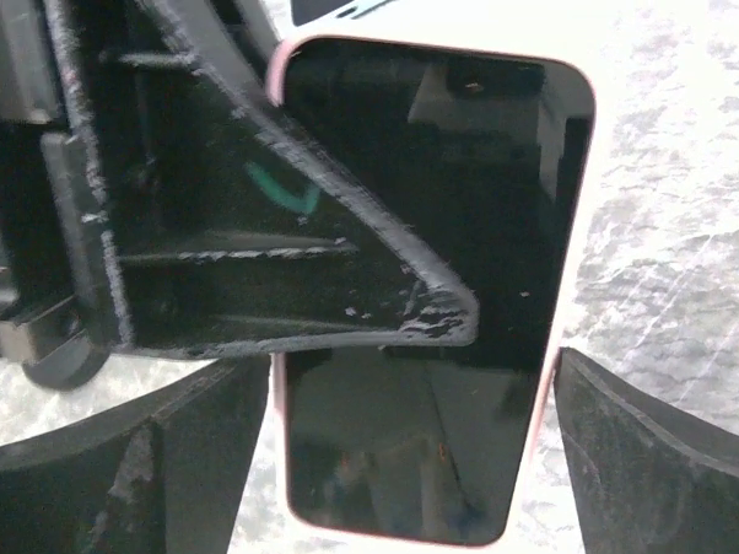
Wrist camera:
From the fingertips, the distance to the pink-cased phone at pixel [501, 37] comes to 8.4 centimetres.
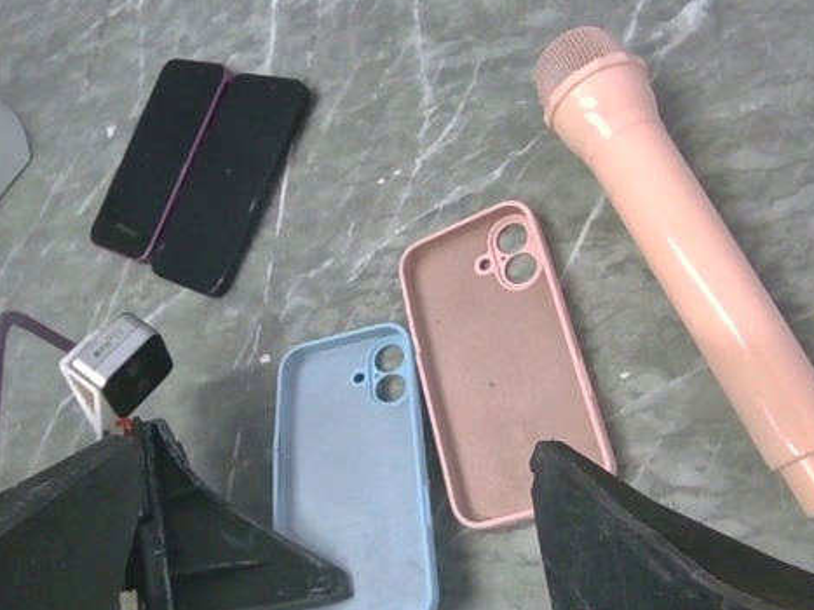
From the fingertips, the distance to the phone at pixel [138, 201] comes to 42.4 centimetres.
